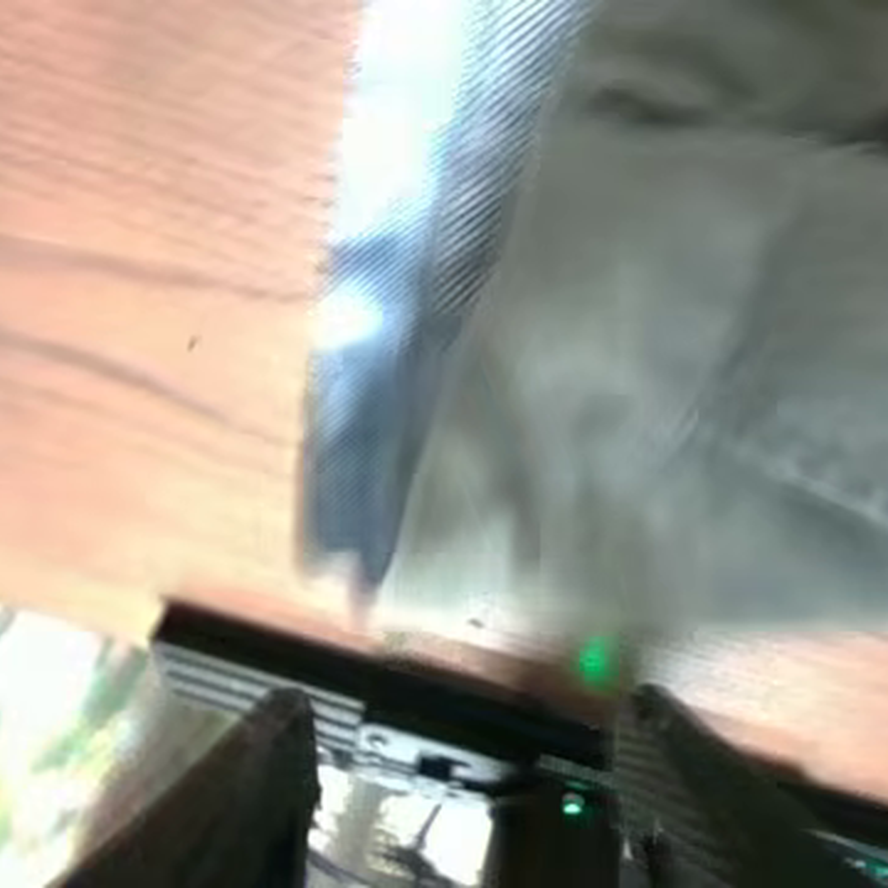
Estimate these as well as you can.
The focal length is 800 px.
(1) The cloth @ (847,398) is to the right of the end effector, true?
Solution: Yes.
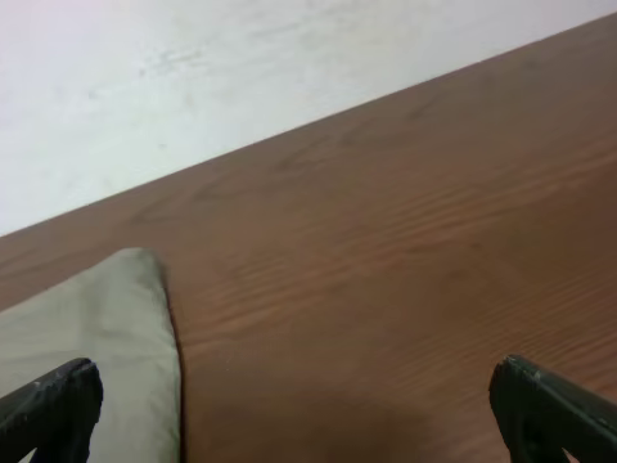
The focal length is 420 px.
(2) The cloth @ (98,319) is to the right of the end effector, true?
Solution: No.
